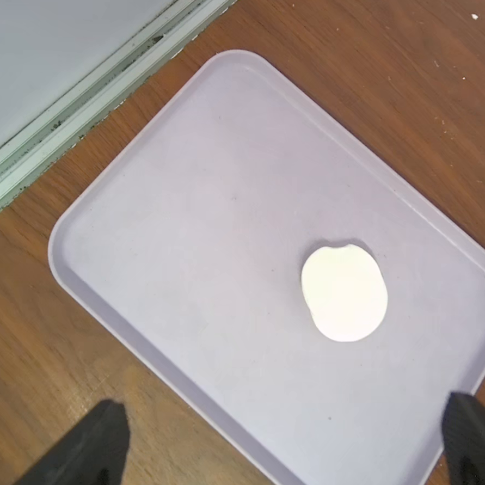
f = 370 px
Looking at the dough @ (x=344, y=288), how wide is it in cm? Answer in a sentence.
It's about 6.5 cm across.
